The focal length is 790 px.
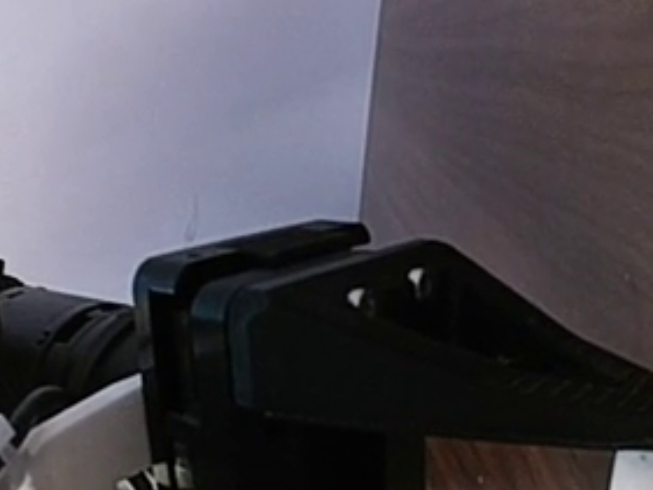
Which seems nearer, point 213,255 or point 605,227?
point 213,255

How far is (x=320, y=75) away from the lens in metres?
0.638

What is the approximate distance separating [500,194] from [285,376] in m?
0.185

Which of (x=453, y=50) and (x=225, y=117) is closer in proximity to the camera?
(x=453, y=50)

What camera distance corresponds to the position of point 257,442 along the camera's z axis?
143 millimetres

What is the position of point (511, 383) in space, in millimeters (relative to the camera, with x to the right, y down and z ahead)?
(29, 22, 120)

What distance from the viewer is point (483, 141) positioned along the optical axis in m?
0.319

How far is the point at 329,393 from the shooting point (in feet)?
0.419

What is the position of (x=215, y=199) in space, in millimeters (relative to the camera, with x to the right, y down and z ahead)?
(-94, -39, 671)

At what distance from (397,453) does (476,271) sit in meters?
0.050

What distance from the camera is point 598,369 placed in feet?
0.434

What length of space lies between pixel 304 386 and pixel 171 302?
0.105 ft

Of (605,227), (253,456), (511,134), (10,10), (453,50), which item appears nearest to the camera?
(253,456)

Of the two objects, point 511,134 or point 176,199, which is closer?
point 511,134

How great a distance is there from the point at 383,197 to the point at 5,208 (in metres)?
0.351

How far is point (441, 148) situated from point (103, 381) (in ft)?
0.821

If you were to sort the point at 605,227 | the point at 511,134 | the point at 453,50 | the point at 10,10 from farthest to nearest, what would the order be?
1. the point at 10,10
2. the point at 453,50
3. the point at 511,134
4. the point at 605,227

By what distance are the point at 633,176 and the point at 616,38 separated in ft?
0.134

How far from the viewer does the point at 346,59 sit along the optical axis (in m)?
0.633

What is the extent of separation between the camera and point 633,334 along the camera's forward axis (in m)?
0.186

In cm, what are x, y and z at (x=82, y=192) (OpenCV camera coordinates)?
(-21.1, -4.8, 66.7)

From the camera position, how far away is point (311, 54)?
2.075 ft

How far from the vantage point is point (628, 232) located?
19.1 centimetres
